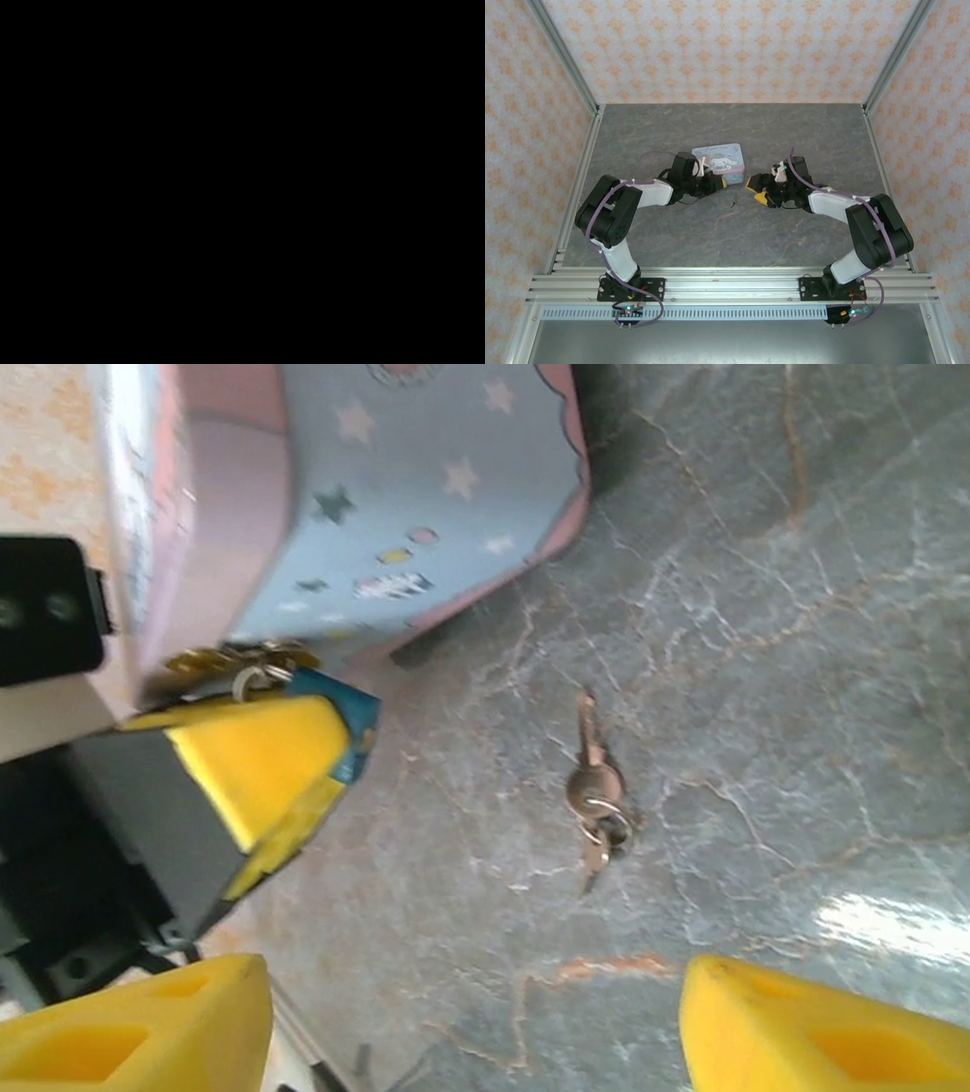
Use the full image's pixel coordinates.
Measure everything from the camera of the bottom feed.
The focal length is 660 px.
Question: How far off is the padlock @ <337, 703> from whoever took this picture, in inches? No need to be exact. Leave out the unit.
Answer: 7

Question: Could you estimate how far the key @ <595, 791> is from the camera, in inches? No need to be exact. Leave out the unit.
Answer: 7

Question: Would you say point <704, 542> or point <342, 459> is farther from the camera?
Answer: point <704, 542>

Question: which one is more distant point <962, 424> or point <862, 892>
Answer: point <862, 892>

Question: Depth of point <318, 471> from the viewer, in inches? No need to be exact. Leave out the unit.
Answer: 4

Question: What's the camera depth reading for point <358, 766>, in inches? No need to be exact. Leave out the unit.
Answer: 7

Question: does point <404, 831> sit further than 24 inches away from the lens
Answer yes or no.
Answer: no

Question: Roughly how far is the key @ <595, 791> from point <704, 542> in the actual scene, in inches? No need to be exact. Leave out the unit.
Answer: 3

